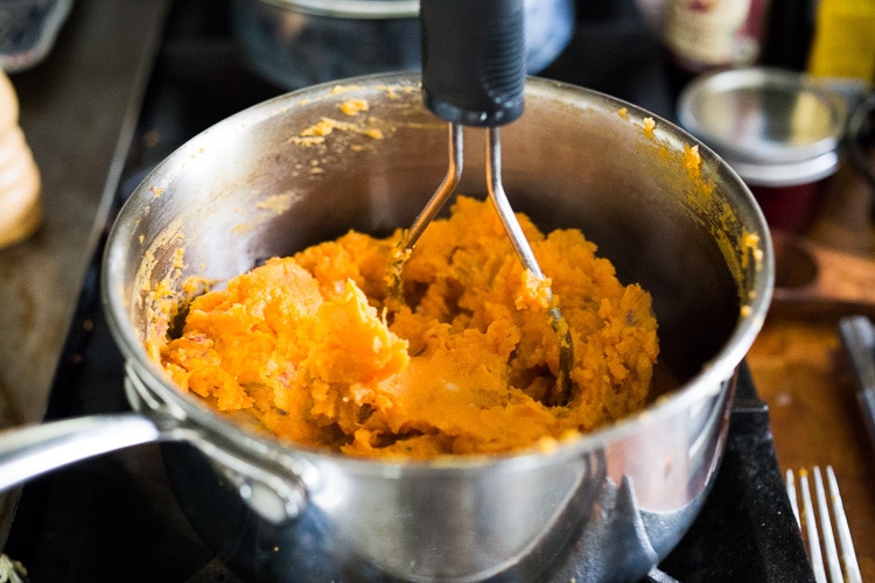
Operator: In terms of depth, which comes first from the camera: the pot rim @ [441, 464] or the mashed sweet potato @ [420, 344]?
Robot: pot rim
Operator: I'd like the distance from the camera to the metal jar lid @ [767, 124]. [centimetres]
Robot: 59.6
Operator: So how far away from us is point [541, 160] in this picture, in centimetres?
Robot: 44.5
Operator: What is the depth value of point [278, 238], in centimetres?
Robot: 45.6
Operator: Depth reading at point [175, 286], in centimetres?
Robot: 42.3
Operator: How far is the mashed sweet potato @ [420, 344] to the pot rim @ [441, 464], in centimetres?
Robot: 11.0
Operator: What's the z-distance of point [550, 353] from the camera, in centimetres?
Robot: 41.3
